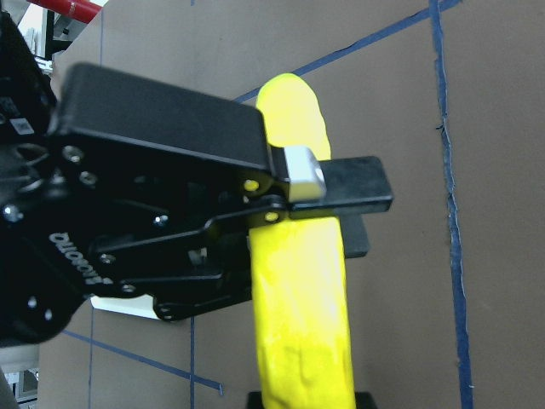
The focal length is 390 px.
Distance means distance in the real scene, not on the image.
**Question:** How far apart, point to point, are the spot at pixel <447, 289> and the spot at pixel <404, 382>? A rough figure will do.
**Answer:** 10 centimeters.

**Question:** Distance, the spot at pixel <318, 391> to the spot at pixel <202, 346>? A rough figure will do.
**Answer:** 50 centimeters.

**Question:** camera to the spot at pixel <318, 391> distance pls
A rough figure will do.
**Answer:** 11 centimeters.

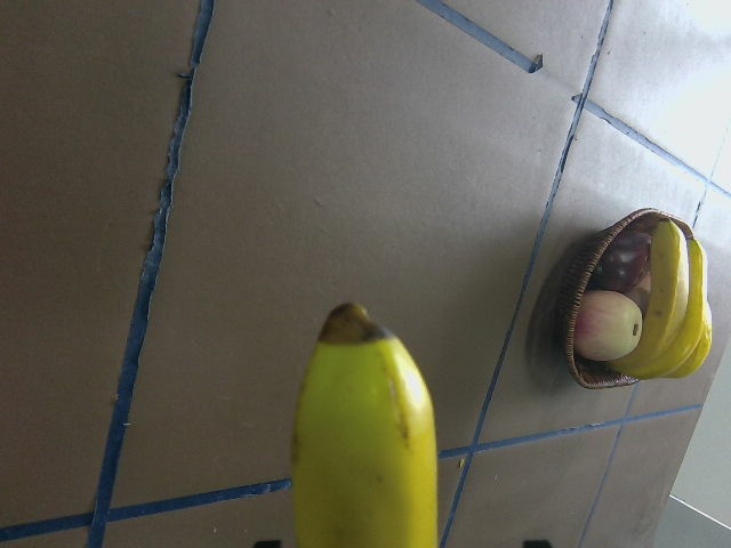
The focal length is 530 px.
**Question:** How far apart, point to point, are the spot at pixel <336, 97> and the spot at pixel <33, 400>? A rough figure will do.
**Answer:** 27 centimeters.

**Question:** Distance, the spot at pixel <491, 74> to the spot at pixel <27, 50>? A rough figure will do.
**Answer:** 34 centimeters.

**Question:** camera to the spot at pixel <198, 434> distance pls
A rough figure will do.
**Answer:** 37 centimeters.

